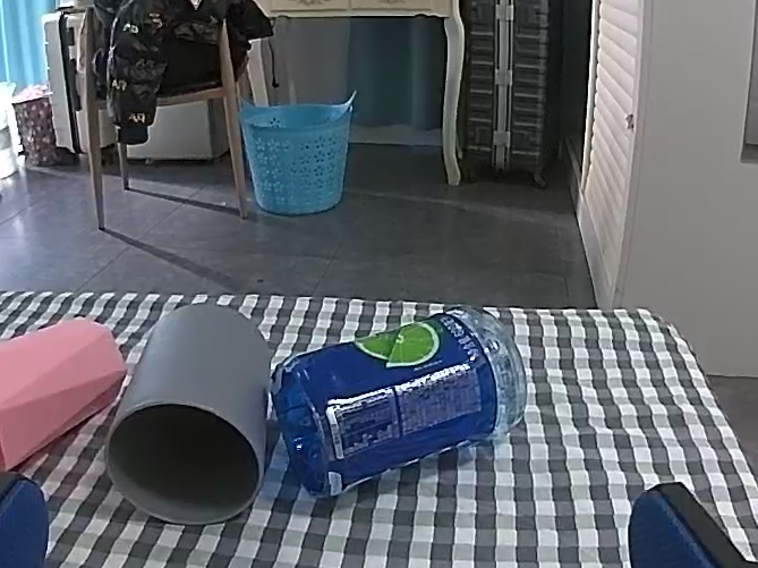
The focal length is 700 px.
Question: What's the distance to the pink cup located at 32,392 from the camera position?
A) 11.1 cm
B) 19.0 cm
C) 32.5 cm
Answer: C)

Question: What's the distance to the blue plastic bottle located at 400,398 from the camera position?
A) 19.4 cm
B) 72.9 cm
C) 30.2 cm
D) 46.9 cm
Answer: C)

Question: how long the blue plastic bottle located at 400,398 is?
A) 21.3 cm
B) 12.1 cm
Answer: B)

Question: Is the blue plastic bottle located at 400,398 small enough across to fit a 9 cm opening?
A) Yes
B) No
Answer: A)

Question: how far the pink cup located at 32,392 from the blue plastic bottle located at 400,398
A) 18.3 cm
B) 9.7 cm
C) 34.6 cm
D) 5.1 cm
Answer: A)

